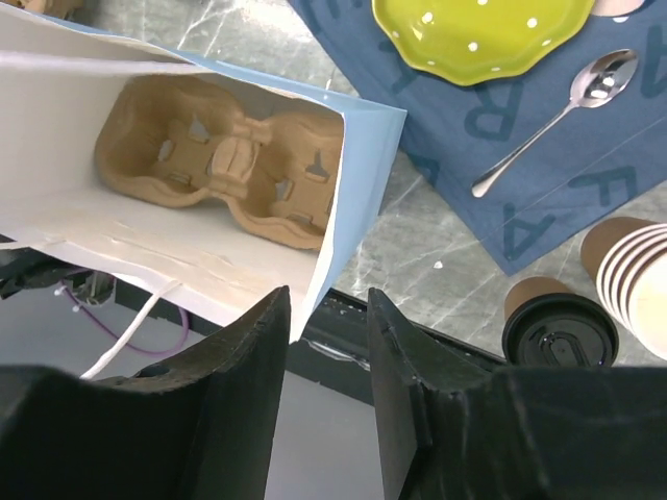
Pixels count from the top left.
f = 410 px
Prompt: how far is the tan moulded-pulp two-cup carrier at column 161, row 167 off the gripper centerline, left or right, in mm? No need to be exact. Write numbers in words.
Response: One hundred fifty millimetres to the left.

Prompt: Determine if the end effector, advanced 80 millimetres along its pointing direction, would still be short of the tan moulded-pulp two-cup carrier at column 161, row 167.
Response: Yes.

